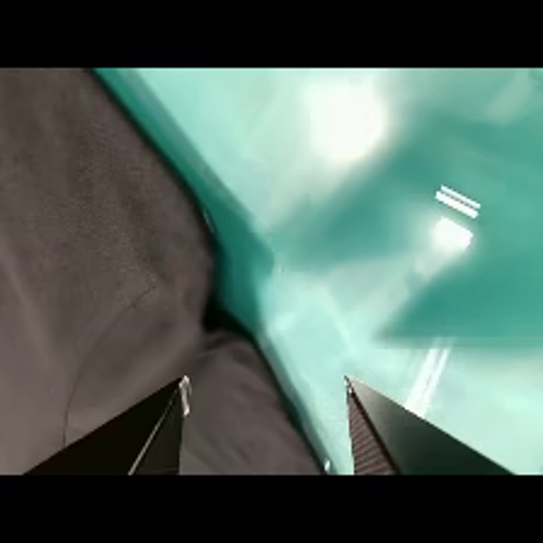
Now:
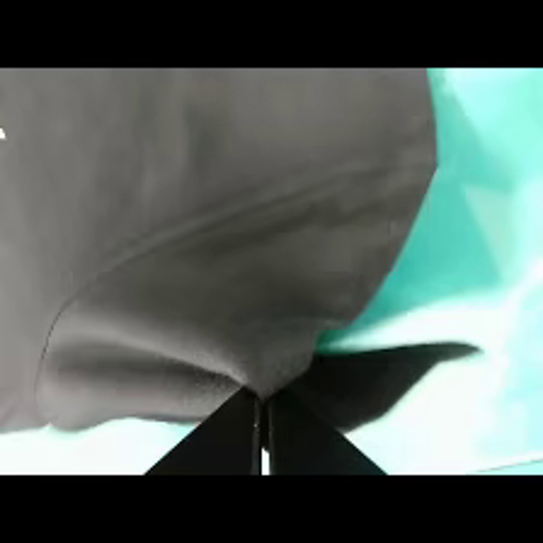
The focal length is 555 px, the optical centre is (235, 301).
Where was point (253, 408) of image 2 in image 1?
on the gripper
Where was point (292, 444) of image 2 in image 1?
on the gripper
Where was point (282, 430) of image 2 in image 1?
on the gripper
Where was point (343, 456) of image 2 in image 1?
on the gripper
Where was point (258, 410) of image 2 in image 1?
on the gripper
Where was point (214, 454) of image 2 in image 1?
on the gripper
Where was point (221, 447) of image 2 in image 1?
on the gripper
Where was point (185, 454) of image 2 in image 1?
on the gripper
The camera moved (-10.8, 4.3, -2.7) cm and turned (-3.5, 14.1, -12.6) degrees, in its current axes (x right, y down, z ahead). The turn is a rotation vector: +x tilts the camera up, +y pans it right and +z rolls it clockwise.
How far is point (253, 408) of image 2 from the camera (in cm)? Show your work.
Match in image 1: it moves with the camera, so can't triangulate
Depth by eye ≈ 14.0 cm
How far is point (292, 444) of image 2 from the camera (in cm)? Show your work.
Match in image 1: it moves with the camera, so can't triangulate
Depth by eye ≈ 11.8 cm
